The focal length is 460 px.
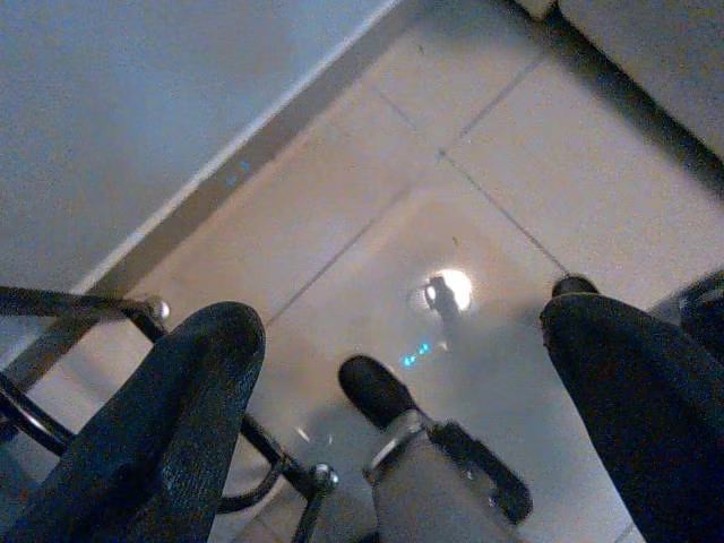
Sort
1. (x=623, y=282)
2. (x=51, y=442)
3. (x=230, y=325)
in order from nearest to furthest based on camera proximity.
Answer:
(x=230, y=325) → (x=51, y=442) → (x=623, y=282)

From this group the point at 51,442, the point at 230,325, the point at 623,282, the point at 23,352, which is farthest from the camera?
the point at 623,282

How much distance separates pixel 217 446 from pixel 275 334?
59.1 centimetres

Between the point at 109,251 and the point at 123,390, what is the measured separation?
560 millimetres

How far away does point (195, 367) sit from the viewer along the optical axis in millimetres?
72

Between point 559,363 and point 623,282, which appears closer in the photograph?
point 559,363

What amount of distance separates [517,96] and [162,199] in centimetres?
52.5

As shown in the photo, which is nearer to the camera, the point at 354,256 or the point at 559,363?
the point at 559,363

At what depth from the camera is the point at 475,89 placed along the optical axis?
0.688 m

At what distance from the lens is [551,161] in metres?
0.684

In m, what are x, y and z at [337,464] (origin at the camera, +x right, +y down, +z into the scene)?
(-0.040, 0.268, 0.644)

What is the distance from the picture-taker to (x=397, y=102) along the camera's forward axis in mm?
683

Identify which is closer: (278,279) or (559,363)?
(559,363)

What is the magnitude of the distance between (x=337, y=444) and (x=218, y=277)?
0.953ft

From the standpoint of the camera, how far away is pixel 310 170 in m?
0.674

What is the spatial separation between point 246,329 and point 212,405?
0.020 metres

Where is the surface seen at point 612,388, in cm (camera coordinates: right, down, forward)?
(4.3, 2.0, 8.1)

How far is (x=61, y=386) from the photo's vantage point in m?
0.617

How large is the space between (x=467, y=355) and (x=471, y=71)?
425mm

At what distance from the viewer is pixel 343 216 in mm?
675

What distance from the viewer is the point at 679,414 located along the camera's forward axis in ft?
0.216

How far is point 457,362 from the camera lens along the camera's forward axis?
67.0 centimetres

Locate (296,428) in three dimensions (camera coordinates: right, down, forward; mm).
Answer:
(-97, 215, 638)
